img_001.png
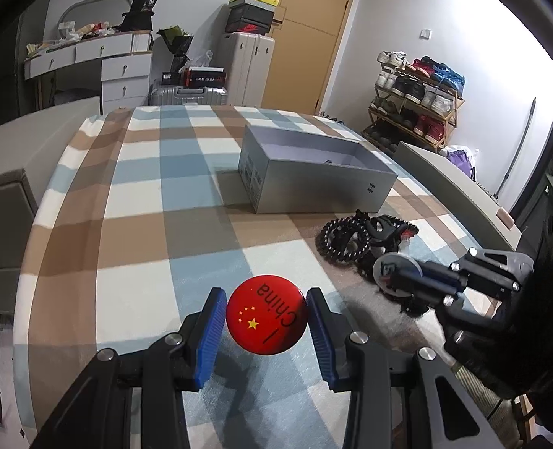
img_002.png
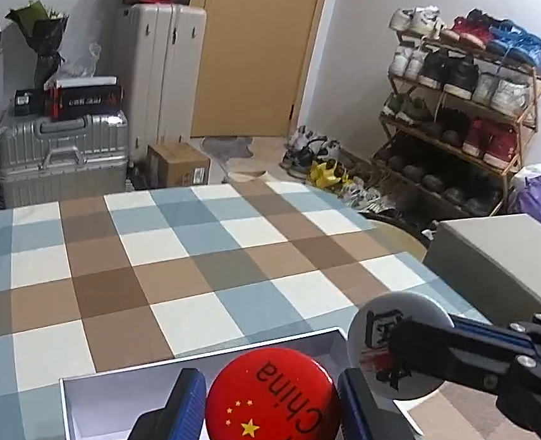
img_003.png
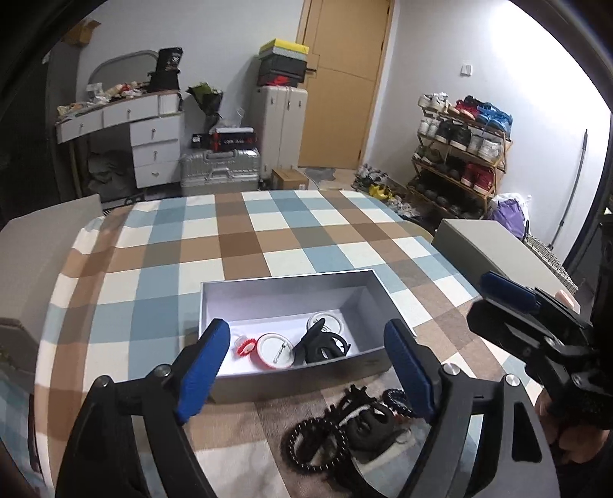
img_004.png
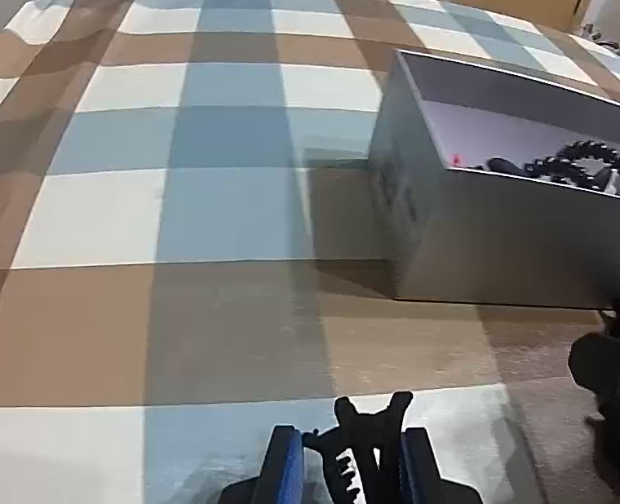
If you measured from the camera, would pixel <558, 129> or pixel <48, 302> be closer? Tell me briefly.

Pixel <48, 302> sits closer.

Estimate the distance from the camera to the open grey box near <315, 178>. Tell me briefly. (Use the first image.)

Somewhere near 23.8 cm.

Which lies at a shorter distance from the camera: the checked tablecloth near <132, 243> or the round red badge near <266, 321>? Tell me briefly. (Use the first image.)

It looks like the round red badge is nearer.

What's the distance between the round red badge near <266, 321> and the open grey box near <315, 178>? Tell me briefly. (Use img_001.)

That's roughly 16.6 cm.

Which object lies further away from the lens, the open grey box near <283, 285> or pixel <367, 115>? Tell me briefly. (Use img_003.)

My answer is pixel <367, 115>.

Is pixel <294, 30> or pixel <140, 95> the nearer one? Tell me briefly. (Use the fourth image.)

Pixel <140, 95> is in front.

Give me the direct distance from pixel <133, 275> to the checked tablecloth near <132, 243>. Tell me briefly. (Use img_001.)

3.5 cm

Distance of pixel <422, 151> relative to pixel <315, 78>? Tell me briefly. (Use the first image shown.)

roughly 205.5 cm

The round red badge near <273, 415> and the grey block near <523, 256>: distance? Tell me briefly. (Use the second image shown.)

Around 53.0 cm.

